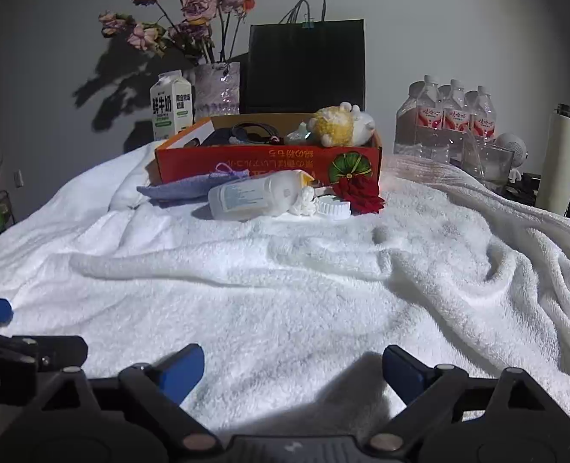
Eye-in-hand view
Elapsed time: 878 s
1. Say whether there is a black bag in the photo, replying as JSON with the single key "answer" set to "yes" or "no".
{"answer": "yes"}
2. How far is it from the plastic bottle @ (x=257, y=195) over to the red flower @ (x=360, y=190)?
11.9 cm
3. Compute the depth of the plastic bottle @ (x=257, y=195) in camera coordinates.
32.2 cm
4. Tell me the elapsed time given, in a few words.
878 s
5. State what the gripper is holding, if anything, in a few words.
nothing
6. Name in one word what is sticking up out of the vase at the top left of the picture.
flowers
